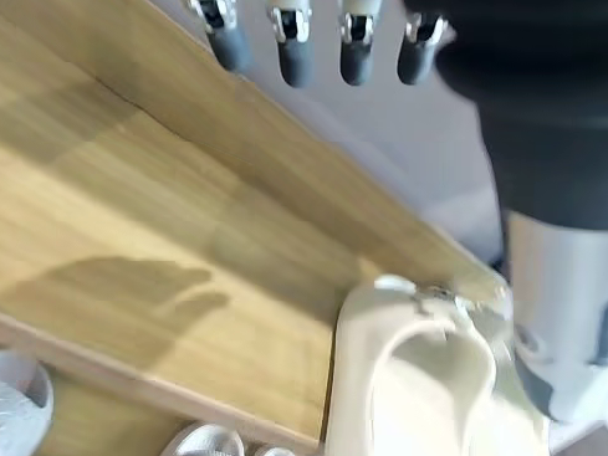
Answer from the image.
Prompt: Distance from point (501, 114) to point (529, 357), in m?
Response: ~0.093 metres

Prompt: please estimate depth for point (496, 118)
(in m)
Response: It's roughly 0.071 metres from the lens.

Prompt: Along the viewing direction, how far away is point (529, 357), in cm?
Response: Depth: 12.4 centimetres.

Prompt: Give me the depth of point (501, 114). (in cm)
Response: Looks like 6.9 centimetres.

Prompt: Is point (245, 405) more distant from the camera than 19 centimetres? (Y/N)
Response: Y

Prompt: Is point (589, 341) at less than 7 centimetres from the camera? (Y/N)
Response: N

